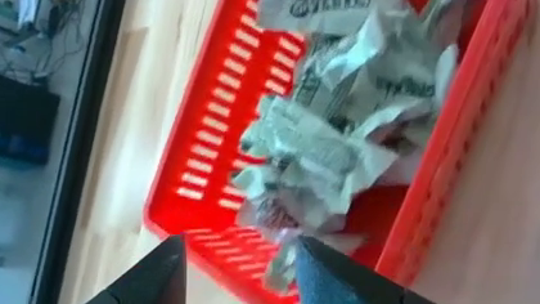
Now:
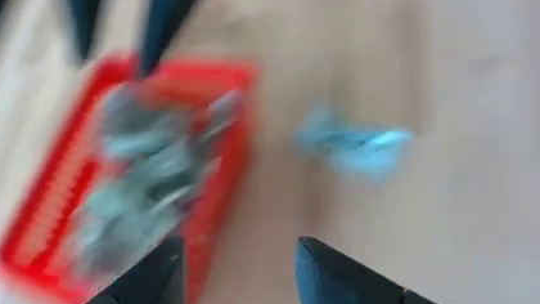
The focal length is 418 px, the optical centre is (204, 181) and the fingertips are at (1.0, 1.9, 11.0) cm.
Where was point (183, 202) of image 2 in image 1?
[387, 132]
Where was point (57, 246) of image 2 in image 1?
[227, 181]
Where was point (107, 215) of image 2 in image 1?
[273, 156]
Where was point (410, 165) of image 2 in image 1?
out of view
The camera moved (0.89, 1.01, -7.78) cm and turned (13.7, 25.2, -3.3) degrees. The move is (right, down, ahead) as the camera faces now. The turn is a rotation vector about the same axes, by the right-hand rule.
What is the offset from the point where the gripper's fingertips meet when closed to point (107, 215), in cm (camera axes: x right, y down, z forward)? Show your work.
Same point in image 1: (273, 156)
Lens distortion: small
Corrected for the turn = (273, 156) rotated by (-13.7, -25.2, 3.3) degrees = (83, 258)
Parallax in y = 258 - 215 = 43 px
Pixels from centre = 258 - 181 = 77 px
Depth = (focal length × move down - pixels from centre × move ahead) / parallax = (418 × 1.01 - 77 × (-7.78)) / 43 = (422.18 - (-599.06)) / 43 = 1021.24 / 43 = 23.7 cm
Right of the camera = (x - centre x) × depth / focal length = (107 - 204) × 23.7 / 418 = -5.5 cm
Down from the camera = (y - centre y) × depth / focal length = (215 - 181) × 23.7 / 418 = 1.9 cm
From the fingertips = (right, down, depth) - fingertips = (-5.5, 1.9, 23.7) - (1.0, 1.9, 11.0) = (-6.5, 0.0, 12.7) cm
Between the fingers? no
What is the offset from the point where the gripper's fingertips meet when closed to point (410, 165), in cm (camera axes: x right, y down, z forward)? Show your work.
Same point in image 1: out of view, so can't triangulate
Estimated depth ≈ 22.5 cm
Right of the camera = (x - centre x) × depth / focal length = (410 - 204) × 22.5 / 418 = 11.1 cm
Down from the camera = (y - centre y) × depth / focal length = (165 - 181) × 22.5 / 418 = -0.9 cm
From the fingertips = (right, down, depth) - fingertips = (11.1, -0.9, 22.5) - (1.0, 1.9, 11.0) = (10.1, -2.8, 11.5) cm
Between the fingers? no
